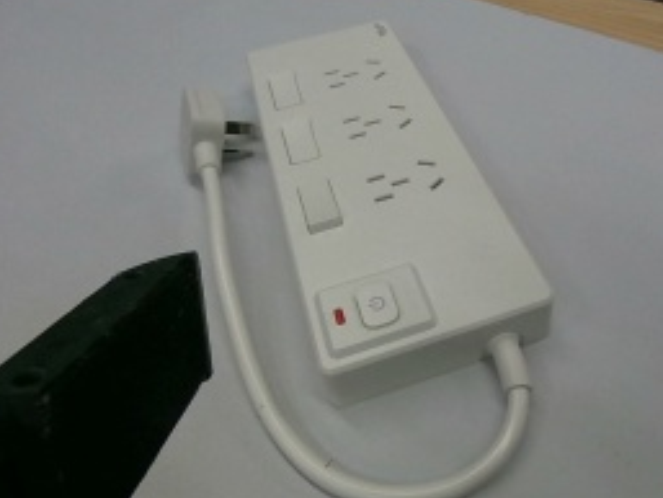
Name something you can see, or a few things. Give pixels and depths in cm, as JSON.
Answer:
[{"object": "white plug", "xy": [202, 119], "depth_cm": 27.6}, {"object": "white power strip", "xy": [390, 202], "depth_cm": 23.2}]

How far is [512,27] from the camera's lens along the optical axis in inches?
13.65

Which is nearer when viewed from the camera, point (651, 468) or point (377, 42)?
point (651, 468)

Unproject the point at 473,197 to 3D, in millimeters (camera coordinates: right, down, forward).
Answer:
(59, -21, 225)

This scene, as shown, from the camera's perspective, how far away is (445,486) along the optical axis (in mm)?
174

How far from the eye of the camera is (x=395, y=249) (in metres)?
0.215

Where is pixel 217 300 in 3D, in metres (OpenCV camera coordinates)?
(-0.047, 0.022, 0.248)

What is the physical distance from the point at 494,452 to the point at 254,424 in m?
0.085

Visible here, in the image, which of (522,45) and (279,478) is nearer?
(279,478)

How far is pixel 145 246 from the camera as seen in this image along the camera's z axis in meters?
0.277

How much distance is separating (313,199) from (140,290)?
6.28 inches

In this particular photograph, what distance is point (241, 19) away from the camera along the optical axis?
1.340 feet

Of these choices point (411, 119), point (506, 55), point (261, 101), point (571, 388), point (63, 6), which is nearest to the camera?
point (571, 388)

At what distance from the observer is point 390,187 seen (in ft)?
0.777

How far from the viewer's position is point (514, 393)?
18.3 cm

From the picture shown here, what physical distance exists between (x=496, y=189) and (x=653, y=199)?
0.072m

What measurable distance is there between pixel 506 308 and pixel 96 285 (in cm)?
18.1

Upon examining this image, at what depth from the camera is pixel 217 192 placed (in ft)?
0.860
